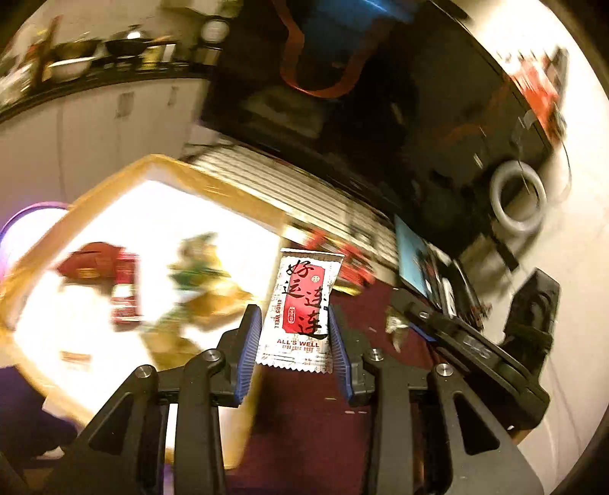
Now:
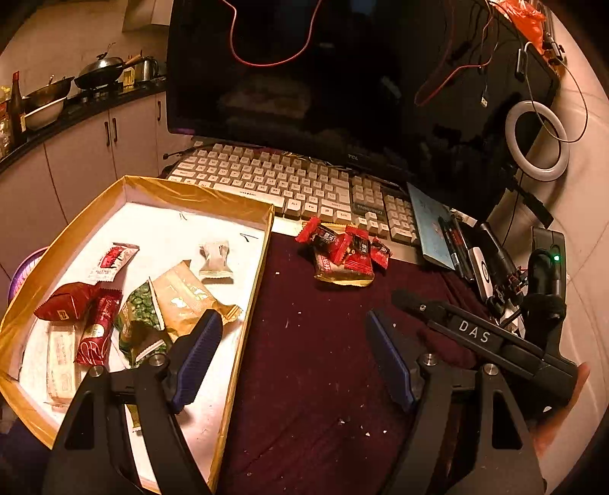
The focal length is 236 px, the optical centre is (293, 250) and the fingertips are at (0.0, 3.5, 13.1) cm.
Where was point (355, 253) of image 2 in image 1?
[348, 266]
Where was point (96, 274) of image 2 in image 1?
[112, 237]
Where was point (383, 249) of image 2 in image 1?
[369, 268]
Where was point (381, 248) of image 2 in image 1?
[368, 266]
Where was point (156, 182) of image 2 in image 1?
[187, 169]
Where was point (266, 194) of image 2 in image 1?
[279, 202]
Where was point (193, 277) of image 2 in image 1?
[218, 262]
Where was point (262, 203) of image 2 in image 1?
[278, 209]
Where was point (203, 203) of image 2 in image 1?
[226, 197]
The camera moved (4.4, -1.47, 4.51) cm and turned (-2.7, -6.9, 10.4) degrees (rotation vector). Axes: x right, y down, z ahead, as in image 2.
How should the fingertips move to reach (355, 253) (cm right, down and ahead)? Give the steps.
Match in image 1: (348, 266)
Lens distortion: small
With the camera's turn undone = (348, 266) rotated by (2.7, 6.9, -10.4) degrees = (380, 242)
Disparity in x = 380 − 355 = 25 px
Pixels from centre = 380 − 293 = 87 px
Depth = (focal length × move right − pixels from centre × move ahead) / disparity = (236 × 4.4 − 87 × 4.51) / 25 = (1038.4 − 392.37) / 25 = 646.03 / 25 = 25.8 cm
Right of the camera = (x − centre x) × depth / focal length = (355 − 293) × 25.8 / 236 = 6.8 cm
Down from the camera = (y − centre y) × depth / focal length = (253 − 250) × 25.8 / 236 = 0.3 cm
Offset = (right, down, depth) − fingertips = (6.8, 0.3, 25.8) − (0.0, 3.5, 13.1) = (6.8, -3.2, 12.7) cm
Between the fingers? no
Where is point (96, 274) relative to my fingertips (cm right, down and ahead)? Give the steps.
Match in image 1: (112, 237)
Lens distortion: too large to triangulate
Depth ≈ 17.3 cm
Right of the camera ≈ -19.8 cm
Down from the camera ≈ 2.4 cm
Offset = (right, down, depth) − fingertips = (-19.8, 2.4, 17.3) − (0.0, 3.5, 13.1) = (-19.8, -1.1, 4.2) cm
Between the fingers? no
